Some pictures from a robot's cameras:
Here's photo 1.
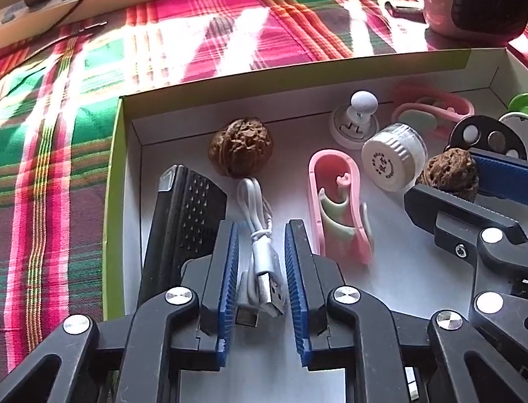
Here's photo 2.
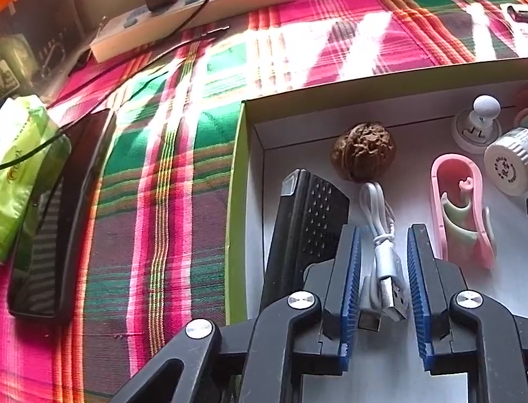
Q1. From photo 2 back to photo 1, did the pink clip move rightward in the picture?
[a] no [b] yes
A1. [a] no

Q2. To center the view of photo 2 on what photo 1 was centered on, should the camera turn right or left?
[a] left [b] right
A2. [b] right

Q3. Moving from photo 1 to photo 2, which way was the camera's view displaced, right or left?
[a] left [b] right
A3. [a] left

